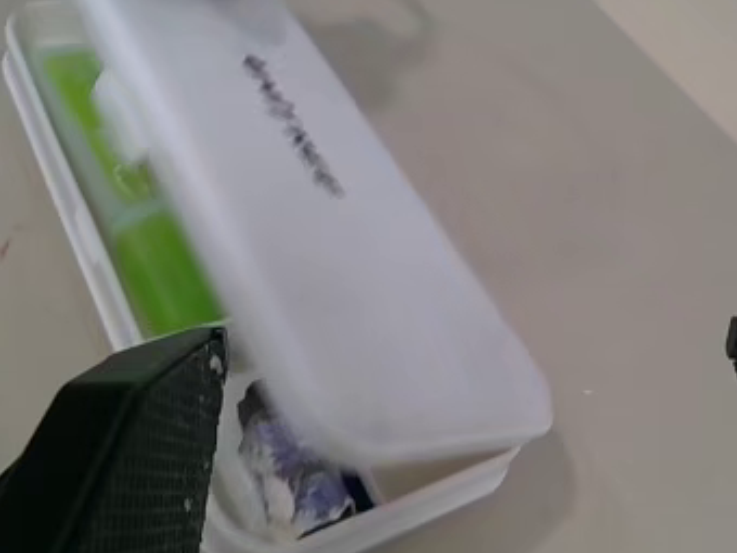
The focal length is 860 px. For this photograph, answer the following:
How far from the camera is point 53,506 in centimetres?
6.5

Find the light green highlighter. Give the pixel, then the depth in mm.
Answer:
(133,213), 235 mm

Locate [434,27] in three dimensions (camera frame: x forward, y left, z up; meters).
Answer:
(0.360, -0.028, 0.105)

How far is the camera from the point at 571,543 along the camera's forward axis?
0.226m

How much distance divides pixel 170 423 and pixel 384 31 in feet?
0.945

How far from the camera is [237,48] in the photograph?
25.0cm

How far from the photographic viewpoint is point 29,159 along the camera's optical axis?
0.873 feet

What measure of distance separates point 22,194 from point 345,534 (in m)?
0.139

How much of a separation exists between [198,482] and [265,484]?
0.116 m

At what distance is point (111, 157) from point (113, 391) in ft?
0.595

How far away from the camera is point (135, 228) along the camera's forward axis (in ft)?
0.758

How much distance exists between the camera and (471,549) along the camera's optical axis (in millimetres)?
224

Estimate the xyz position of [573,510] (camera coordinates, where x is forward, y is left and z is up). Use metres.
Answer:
(0.231, -0.056, -0.064)

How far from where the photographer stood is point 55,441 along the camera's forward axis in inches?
2.79

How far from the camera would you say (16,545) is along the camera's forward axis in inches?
2.45
